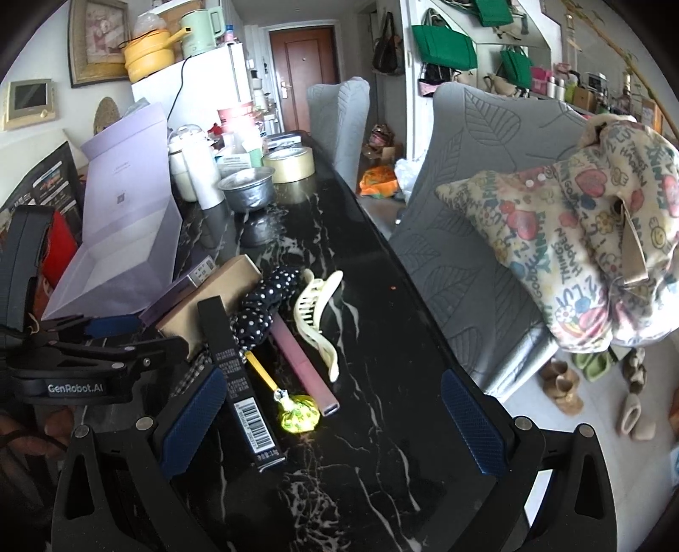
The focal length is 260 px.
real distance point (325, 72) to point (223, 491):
414.1 cm.
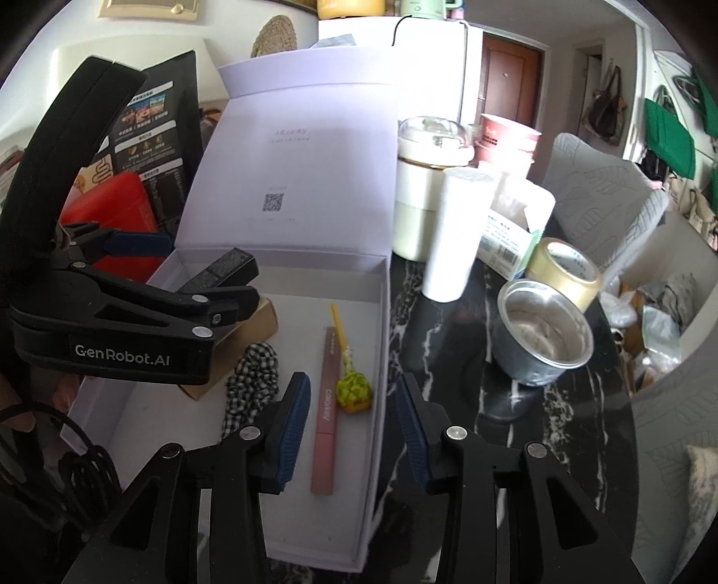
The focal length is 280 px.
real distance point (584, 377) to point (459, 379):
14.8 cm.
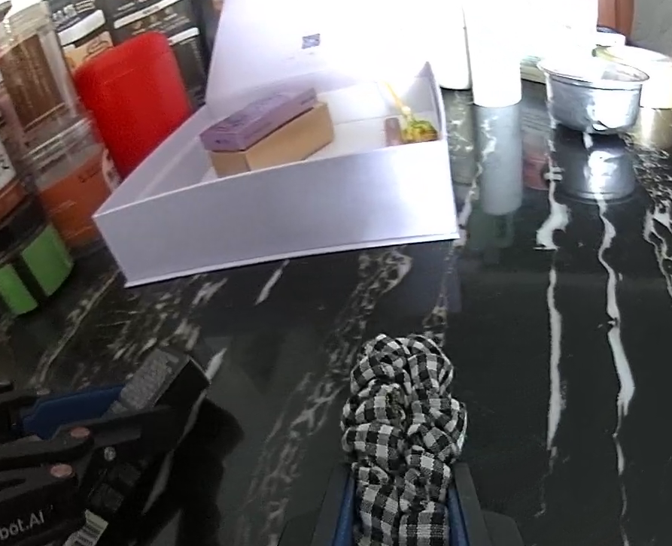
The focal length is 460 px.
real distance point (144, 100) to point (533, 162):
33.1 cm.
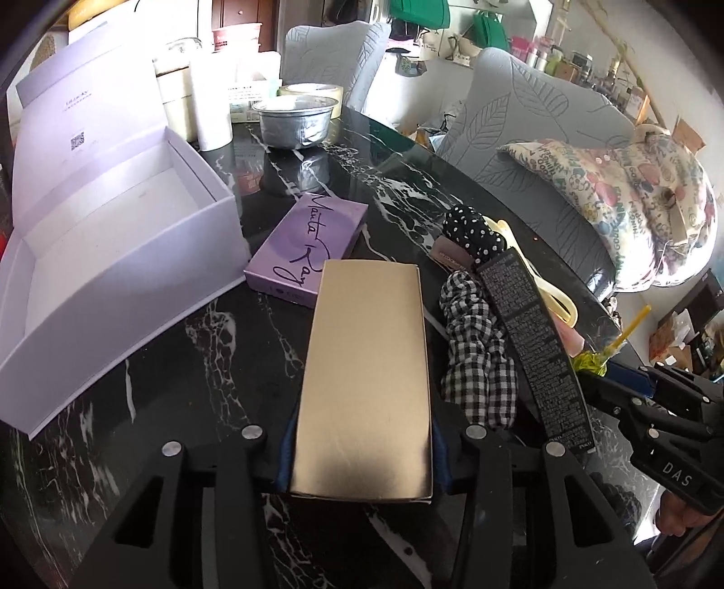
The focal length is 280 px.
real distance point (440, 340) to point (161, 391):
15.5 cm.
